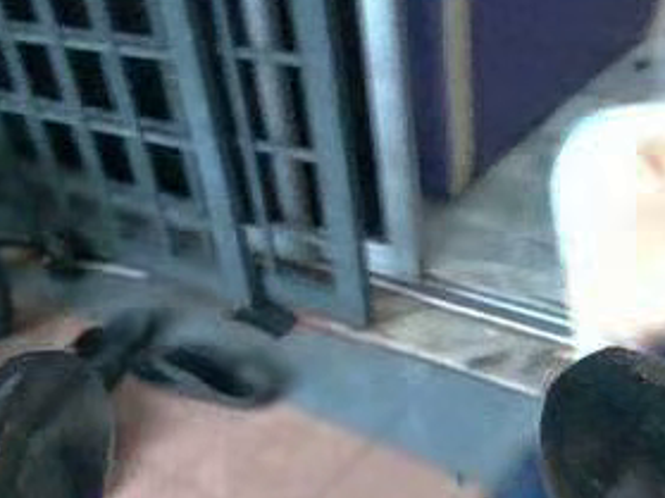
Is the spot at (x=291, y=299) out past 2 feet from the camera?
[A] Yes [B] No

A

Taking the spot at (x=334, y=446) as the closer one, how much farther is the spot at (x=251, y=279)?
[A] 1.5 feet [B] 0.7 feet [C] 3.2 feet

B

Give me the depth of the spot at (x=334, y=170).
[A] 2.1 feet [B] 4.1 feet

B

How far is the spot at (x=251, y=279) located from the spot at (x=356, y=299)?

0.6 feet.

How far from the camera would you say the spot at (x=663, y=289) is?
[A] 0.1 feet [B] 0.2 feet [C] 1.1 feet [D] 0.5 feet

C

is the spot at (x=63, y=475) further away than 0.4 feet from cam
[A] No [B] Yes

A

